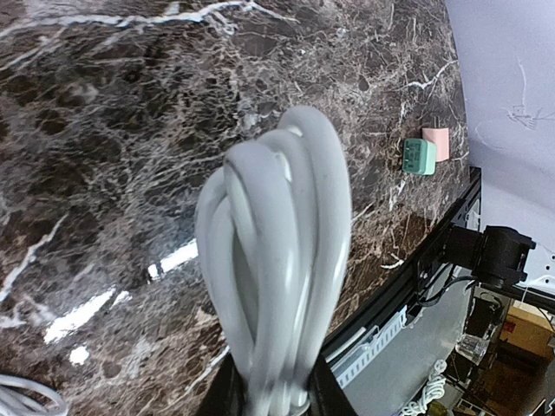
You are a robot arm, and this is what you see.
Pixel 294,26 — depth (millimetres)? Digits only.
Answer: 209
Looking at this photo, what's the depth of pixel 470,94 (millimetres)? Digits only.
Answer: 460
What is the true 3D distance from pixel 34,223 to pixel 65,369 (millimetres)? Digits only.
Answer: 109
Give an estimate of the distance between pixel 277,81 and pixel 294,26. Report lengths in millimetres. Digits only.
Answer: 52
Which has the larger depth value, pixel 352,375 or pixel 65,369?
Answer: pixel 352,375
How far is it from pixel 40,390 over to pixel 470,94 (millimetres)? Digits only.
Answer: 736
